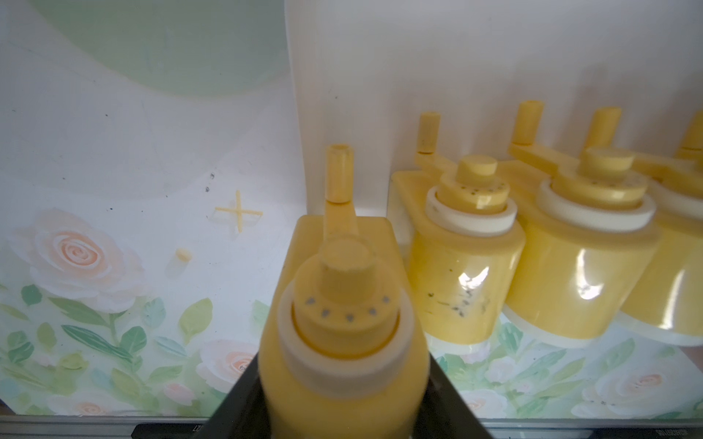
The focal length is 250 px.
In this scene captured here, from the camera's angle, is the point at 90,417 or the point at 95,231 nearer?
the point at 95,231

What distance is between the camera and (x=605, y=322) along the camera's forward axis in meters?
0.11

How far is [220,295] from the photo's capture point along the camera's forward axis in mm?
216

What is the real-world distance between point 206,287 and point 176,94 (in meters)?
0.14

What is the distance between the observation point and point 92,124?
6.07 inches

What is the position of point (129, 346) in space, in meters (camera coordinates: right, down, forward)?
(-0.214, 0.126, 0.245)

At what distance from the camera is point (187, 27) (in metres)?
0.13

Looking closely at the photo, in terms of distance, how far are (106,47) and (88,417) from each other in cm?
40.6

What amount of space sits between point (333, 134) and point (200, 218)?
0.12 meters

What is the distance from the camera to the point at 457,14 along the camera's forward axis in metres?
0.13

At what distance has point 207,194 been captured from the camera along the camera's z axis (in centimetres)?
17.5

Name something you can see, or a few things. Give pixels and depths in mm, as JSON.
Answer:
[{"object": "glossy yellow cylindrical plastic sharpeners", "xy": [581, 281], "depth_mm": 97}]

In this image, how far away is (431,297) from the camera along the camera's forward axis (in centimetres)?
10.7

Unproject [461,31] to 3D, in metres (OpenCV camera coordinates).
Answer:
(0.064, -0.092, 0.134)

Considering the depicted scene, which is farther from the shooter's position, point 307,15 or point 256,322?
point 256,322

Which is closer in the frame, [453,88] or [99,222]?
[453,88]

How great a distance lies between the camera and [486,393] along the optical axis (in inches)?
11.23

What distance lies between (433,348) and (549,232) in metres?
0.07
